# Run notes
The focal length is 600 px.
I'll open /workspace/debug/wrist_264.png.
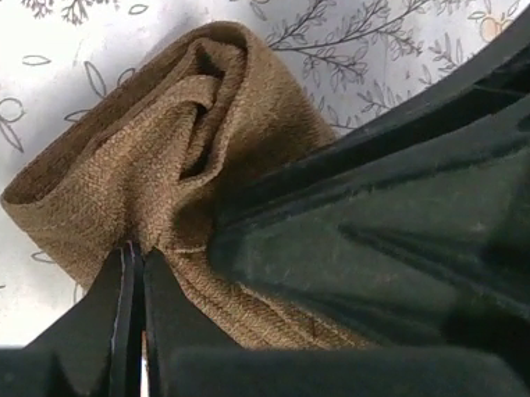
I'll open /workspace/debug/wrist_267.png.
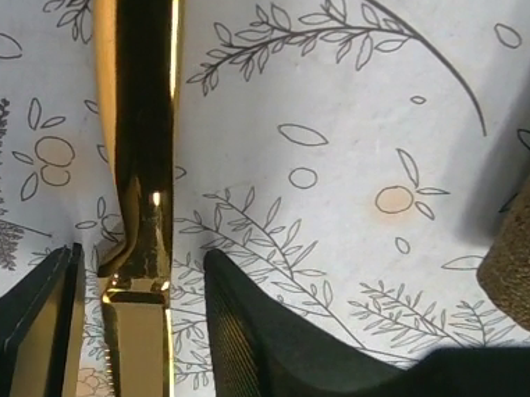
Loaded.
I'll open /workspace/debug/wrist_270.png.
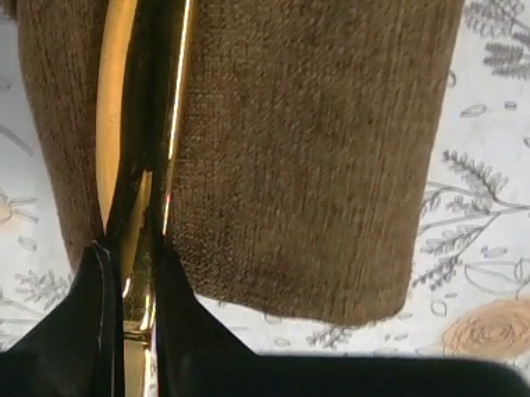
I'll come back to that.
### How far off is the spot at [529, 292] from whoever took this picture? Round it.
22 cm.

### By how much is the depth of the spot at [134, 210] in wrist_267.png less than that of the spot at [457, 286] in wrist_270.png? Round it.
8 cm.

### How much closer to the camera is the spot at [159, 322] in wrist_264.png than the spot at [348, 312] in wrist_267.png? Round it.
7 cm.

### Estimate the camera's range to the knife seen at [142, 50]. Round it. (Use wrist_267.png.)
11 cm.

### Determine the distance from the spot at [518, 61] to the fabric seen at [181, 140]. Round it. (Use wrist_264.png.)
8 cm.

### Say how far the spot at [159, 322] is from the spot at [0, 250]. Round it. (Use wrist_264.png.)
8 cm.

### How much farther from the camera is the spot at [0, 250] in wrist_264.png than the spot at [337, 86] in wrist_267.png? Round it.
3 cm.

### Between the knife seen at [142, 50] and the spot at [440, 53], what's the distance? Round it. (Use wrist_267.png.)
6 cm.

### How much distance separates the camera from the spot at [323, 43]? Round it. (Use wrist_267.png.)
12 cm.

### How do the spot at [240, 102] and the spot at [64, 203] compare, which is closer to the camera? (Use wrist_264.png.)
The spot at [64, 203].

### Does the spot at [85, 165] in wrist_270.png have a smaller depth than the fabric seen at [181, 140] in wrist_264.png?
Yes.

